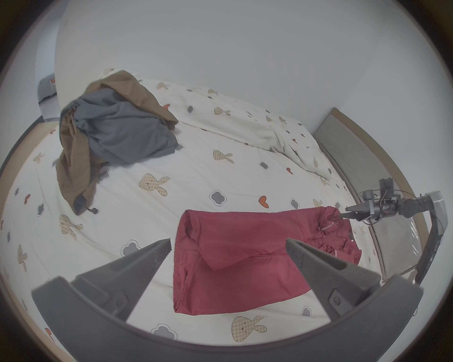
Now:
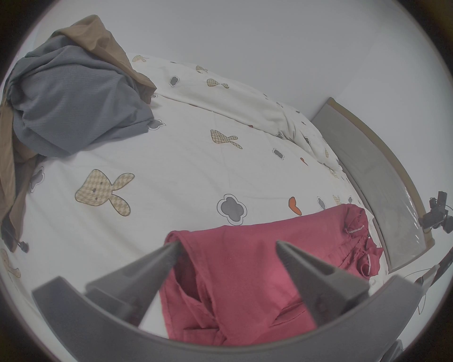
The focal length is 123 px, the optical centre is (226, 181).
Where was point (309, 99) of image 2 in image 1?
[312, 110]
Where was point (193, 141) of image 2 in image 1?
[201, 158]
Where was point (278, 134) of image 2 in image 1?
[270, 149]
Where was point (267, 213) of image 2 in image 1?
[240, 203]
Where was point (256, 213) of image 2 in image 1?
[232, 201]
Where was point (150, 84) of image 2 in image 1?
[174, 119]
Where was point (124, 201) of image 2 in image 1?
[164, 189]
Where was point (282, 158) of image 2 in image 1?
[266, 168]
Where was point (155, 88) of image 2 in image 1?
[177, 121]
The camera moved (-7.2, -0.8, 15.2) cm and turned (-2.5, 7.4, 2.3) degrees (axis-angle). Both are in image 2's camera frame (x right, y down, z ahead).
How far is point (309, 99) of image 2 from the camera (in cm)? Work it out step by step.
Same point in image 1: (312, 110)
Lens distortion: too large to triangulate
Depth ≈ 84.5 cm
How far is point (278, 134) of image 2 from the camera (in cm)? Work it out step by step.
Same point in image 1: (270, 149)
Lens distortion: too large to triangulate
Depth ≈ 44.9 cm
